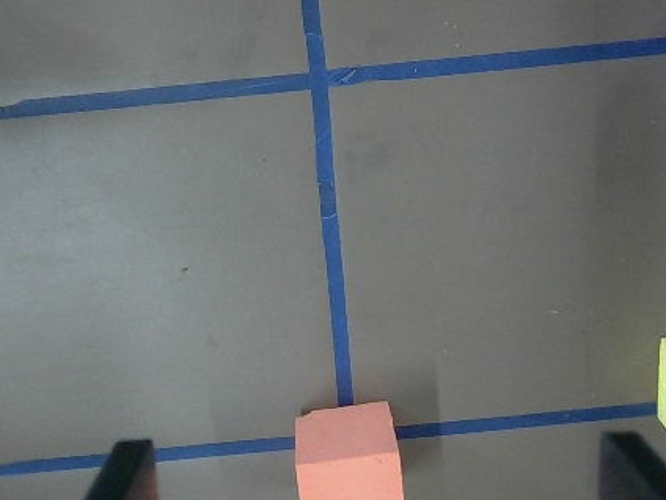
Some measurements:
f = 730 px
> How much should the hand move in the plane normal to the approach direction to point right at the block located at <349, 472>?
Right by 0.5 cm, down by 13.6 cm.
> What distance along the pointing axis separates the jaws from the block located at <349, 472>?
Approximately 25.1 cm.
